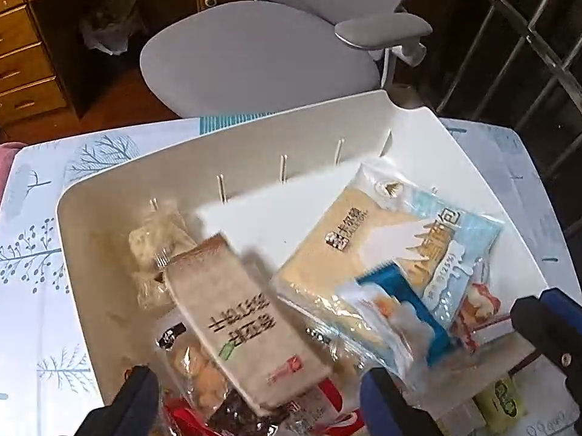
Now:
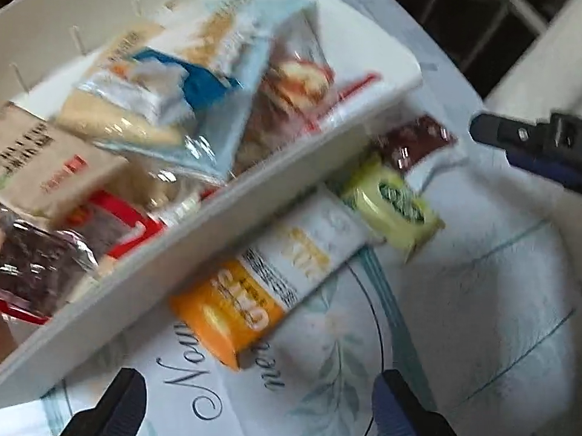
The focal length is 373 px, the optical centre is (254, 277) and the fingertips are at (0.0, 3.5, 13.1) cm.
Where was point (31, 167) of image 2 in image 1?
[254, 346]
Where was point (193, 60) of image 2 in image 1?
[413, 280]
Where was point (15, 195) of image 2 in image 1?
[240, 374]
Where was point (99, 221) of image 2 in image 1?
[311, 398]
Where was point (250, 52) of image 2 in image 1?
[454, 283]
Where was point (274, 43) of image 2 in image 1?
[468, 273]
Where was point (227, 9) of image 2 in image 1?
[441, 224]
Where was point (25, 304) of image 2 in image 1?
out of view
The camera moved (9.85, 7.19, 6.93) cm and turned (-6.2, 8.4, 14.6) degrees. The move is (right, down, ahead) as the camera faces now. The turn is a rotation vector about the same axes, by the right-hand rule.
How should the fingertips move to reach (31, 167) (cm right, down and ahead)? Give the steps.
In image 1: (254, 346)
Lens distortion: too large to triangulate
Depth by eye ≈ 17.3 cm
Right of the camera ≈ -12.4 cm
Down from the camera ≈ -6.1 cm
Offset = (right, down, depth) - fingertips = (-12.4, -6.1, 17.3) - (0.0, 3.5, 13.1) = (-12.4, -9.6, 4.2) cm
Between the fingers? no
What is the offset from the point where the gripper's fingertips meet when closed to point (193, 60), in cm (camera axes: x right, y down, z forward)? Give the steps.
In image 1: (413, 280)
Lens distortion: too large to triangulate
Depth by eye ≈ 17.3 cm
Right of the camera ≈ -3.3 cm
Down from the camera ≈ -11.6 cm
Offset = (right, down, depth) - fingertips = (-3.3, -11.6, 17.3) - (0.0, 3.5, 13.1) = (-3.3, -15.1, 4.2) cm
Between the fingers? no
